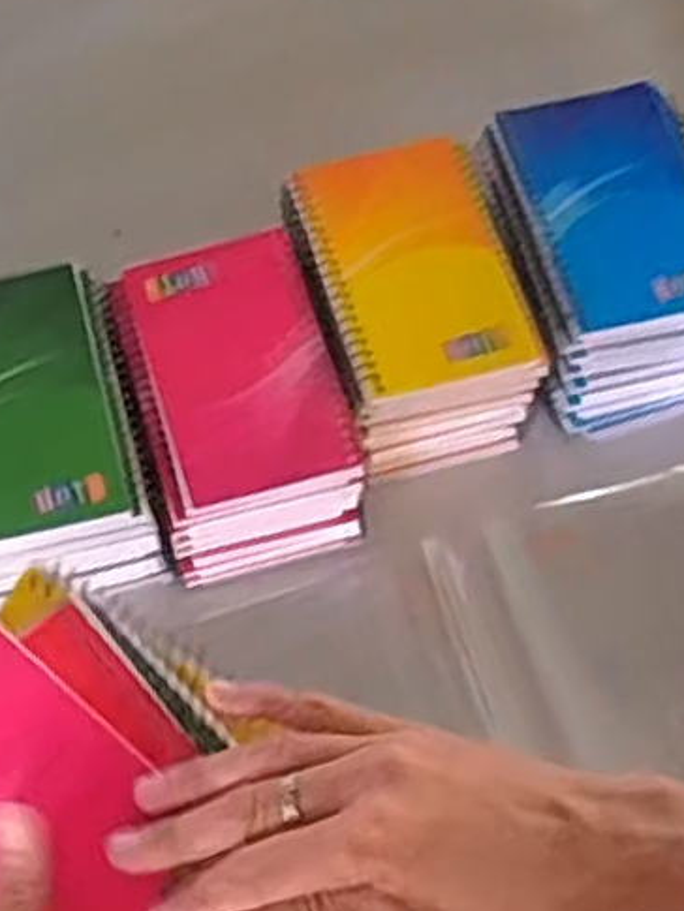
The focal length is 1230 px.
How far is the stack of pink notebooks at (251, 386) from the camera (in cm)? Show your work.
Endpoints: (192, 250), (278, 565)
Actual span ≈ 16.0 cm
Span in the image = √((278 − 192)² + (565 − 250)²) = 327 px
Depth = focal length × actual span / span in the image = 1230 × 16.0 / 327 = 60.2 cm
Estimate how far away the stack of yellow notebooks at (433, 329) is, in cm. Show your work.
Endpoints: (371, 152), (472, 458)
Actual span ≈ 16.2 cm
Span in the image = √((472 − 371)² + (458 − 152)²) = 322 px
Depth = focal length × actual span / span in the image = 1230 × 16.2 / 322 = 61.9 cm
